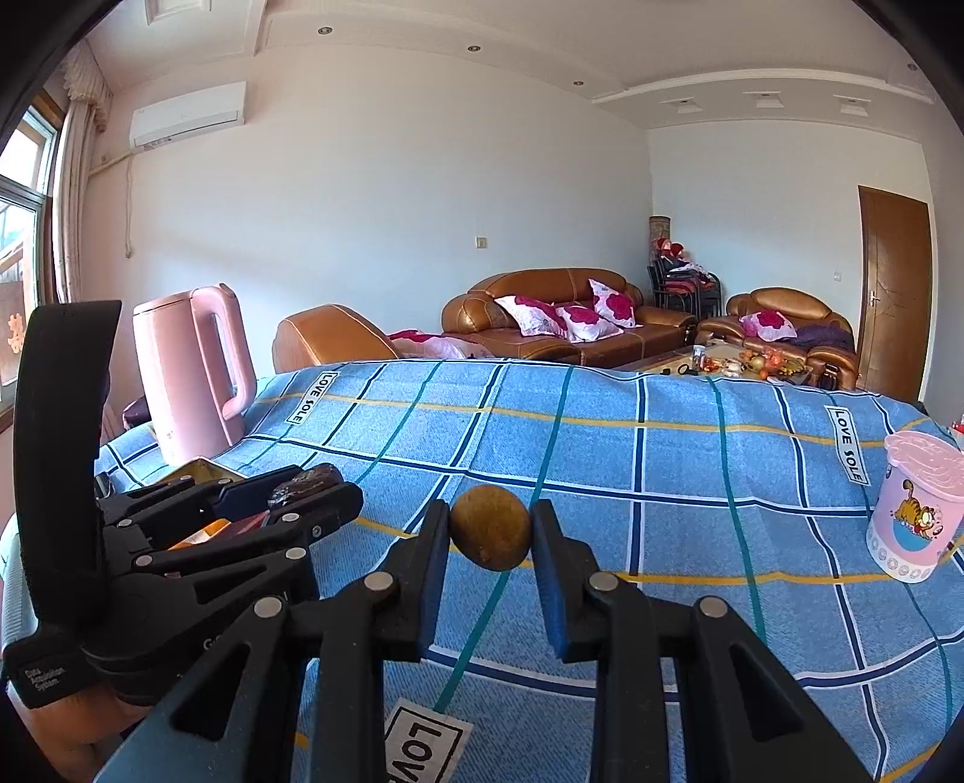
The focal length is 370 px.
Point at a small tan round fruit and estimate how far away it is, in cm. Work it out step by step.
Position in the image: (490, 526)
Edge pixels: (460, 496), (523, 559)
Span in pixels = √((523 - 460)² + (559 - 496)²) = 89 px
Physical span ≈ 2.8 cm
Depth = focal length · physical span / span in pixels = 370 · 2.8 / 89 = 11.6 cm
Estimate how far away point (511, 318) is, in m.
2.38
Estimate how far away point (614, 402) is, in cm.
33.3
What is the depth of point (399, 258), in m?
2.34
